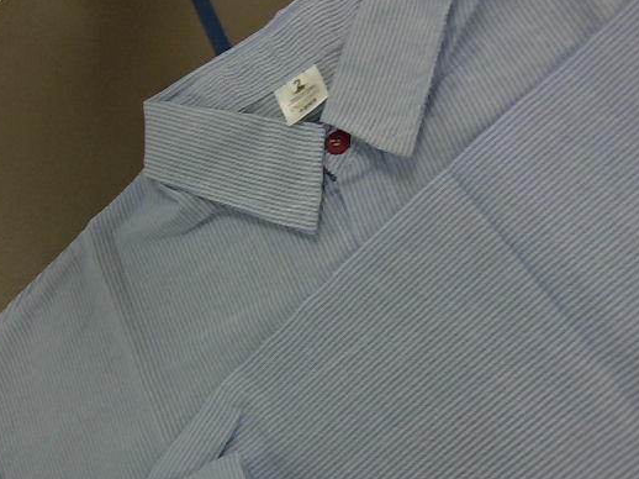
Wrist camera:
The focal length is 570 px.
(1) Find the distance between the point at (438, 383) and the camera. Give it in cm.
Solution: 25.1 centimeters
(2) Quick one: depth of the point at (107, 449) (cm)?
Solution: 30.7 centimeters
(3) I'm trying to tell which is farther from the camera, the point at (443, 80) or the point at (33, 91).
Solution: the point at (33, 91)
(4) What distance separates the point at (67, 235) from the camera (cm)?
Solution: 33.8 centimeters
